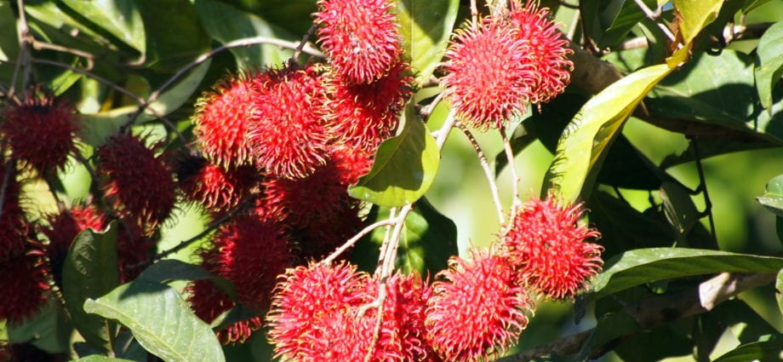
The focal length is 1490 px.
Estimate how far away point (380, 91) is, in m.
0.746
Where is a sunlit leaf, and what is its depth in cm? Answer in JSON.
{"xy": [91, 282], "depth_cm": 83.2}
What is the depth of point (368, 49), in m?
0.721
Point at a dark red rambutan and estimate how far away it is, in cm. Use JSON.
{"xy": [289, 122], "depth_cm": 75.5}
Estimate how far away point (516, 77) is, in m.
0.718
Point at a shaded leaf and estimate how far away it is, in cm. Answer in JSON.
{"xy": [597, 133], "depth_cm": 74.0}
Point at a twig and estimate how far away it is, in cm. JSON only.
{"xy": [660, 311], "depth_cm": 83.4}
